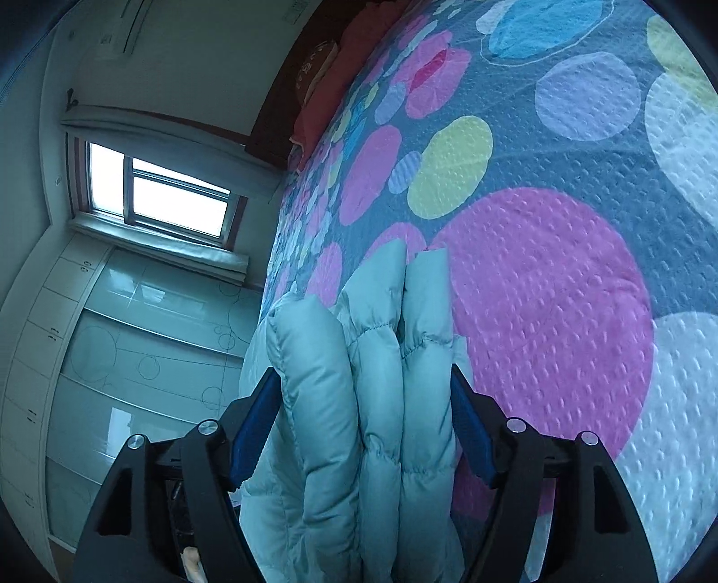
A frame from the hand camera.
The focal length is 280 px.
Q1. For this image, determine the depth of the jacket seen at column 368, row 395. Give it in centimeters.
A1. The depth is 10.4 cm.

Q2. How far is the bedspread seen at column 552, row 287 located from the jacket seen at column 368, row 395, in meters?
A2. About 0.091 m apart.

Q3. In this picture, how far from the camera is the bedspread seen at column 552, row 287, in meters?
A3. Around 0.100 m.

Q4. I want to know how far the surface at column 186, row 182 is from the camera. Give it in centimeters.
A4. Its depth is about 171.2 cm.

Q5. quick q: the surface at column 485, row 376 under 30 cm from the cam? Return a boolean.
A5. true

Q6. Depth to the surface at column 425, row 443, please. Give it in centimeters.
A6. 9.3 cm from the camera.

